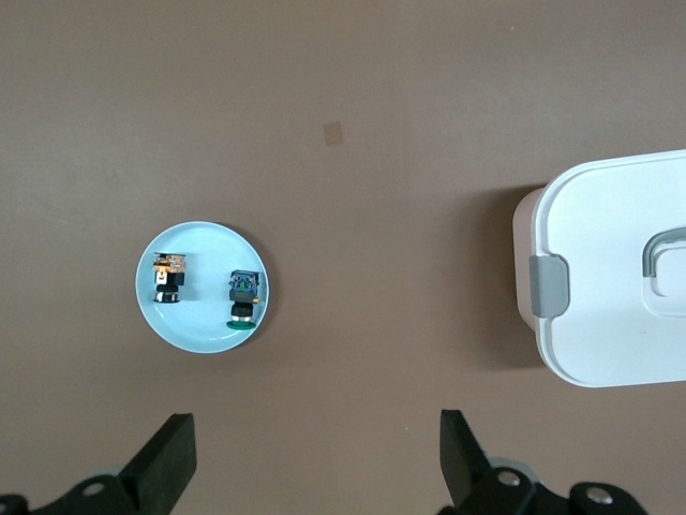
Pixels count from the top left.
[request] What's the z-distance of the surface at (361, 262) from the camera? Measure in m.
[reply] 0.576
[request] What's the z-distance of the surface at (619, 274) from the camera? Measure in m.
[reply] 0.415
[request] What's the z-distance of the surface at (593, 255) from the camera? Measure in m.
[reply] 0.414
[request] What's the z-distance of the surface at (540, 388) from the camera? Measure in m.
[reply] 0.595
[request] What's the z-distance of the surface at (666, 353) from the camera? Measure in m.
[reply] 0.424
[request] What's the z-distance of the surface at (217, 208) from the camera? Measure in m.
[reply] 0.570
